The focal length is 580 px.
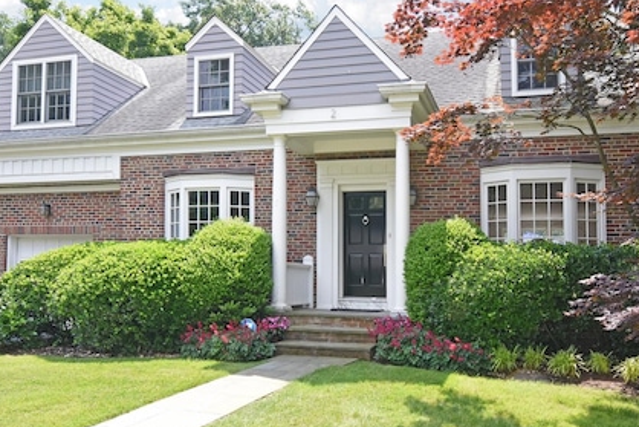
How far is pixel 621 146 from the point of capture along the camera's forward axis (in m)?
9.71

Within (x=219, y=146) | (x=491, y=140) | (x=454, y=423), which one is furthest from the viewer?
(x=219, y=146)

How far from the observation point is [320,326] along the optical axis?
9.53 m

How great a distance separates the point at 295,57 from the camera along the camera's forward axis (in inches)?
387

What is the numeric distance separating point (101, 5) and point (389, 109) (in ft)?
67.9

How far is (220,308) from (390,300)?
2786 mm

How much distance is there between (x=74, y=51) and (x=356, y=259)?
8.02 metres

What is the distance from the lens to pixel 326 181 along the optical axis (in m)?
11.2

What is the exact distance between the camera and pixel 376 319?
9.02 meters

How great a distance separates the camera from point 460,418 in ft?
17.4

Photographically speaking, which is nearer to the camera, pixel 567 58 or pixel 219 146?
pixel 567 58

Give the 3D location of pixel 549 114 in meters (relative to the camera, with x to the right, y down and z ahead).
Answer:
(2.90, -1.25, 7.29)

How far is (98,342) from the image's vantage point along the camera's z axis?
9362 millimetres

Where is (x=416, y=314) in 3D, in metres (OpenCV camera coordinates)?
(1.43, 1.48, 8.45)

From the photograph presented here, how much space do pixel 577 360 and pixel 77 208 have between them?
10.4 meters

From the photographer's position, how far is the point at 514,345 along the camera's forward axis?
8084mm

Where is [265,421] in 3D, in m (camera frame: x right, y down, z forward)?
(-0.49, 1.90, 5.28)

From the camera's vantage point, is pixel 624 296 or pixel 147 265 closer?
pixel 624 296

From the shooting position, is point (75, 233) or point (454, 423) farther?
point (75, 233)

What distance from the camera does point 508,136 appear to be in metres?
8.09

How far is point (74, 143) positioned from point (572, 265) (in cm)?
1001

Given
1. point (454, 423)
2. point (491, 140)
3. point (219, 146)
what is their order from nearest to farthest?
point (454, 423) → point (491, 140) → point (219, 146)

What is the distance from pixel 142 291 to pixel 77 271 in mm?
1237
